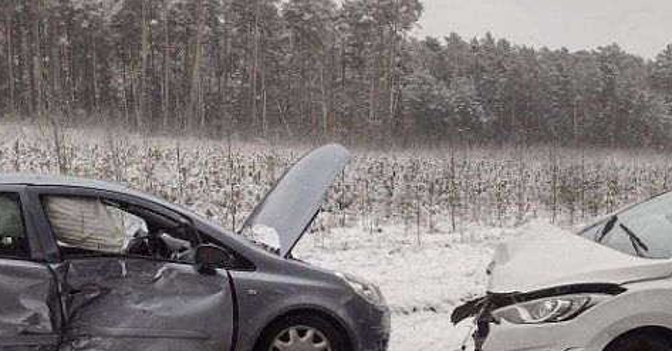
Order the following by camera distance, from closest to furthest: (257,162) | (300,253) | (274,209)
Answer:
(274,209)
(300,253)
(257,162)

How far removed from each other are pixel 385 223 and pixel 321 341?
908 cm

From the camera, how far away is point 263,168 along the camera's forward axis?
57.5 ft

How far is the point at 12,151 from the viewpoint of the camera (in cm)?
1732

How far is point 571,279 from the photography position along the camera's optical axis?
4.41 metres

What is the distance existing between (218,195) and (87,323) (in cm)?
1072

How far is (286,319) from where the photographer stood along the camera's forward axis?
5.31m

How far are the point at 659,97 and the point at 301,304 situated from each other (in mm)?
64932

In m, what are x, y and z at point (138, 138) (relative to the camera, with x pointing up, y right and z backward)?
(1.00, -5.47, -21.58)

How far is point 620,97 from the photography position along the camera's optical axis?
6174cm

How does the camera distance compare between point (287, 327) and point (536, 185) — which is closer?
point (287, 327)

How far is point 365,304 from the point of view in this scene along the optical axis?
5536mm

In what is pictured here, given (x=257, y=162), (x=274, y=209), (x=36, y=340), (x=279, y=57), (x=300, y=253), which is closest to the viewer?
(x=36, y=340)

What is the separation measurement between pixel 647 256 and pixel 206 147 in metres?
17.3

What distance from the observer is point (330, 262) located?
1084cm

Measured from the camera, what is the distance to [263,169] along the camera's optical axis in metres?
17.5

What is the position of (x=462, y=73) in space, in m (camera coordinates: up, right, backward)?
(8.44, 10.57, -62.27)

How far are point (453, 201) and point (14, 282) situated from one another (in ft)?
39.5

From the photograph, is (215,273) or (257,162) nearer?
(215,273)

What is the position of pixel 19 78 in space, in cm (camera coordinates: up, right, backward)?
(689, -2288, -5718)

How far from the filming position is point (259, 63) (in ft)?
178

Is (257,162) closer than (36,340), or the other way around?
(36,340)

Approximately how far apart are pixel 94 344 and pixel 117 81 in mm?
55178
